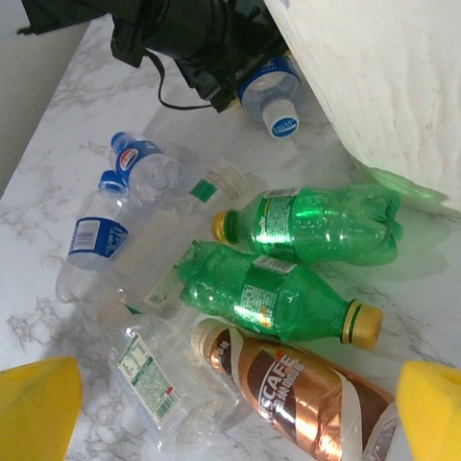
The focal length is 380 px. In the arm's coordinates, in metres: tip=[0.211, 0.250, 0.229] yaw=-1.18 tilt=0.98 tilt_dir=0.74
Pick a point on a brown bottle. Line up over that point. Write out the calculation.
Brown bottle: at (336, 415)
Going straight down, the gripper lands at: (363, 405)
Gap right in the image ≈ -0.016 m
Gap up in the image ≈ -0.004 m
Image right, in the arm's axes = (cos(yaw), sin(yaw)) = (cos(-1.18), sin(-1.18)) = (0.381, -0.925)
Image up, in the arm's axes = (-sin(yaw), cos(yaw)) = (0.925, 0.381)
Move = gap right × image right + gap up × image up = -0.016 × (0.381, -0.925) + (-0.004) × (0.925, 0.381) = (-0.010, 0.013) m
Target = tip + move = (0.211, 0.250) + (-0.010, 0.013) = (0.201, 0.263) m
Distance to move = √((-0.010)² + 0.013²) = 0.016 m
Lined up before moving (within 0.02 m)? 0.016 < 0.02, so yes
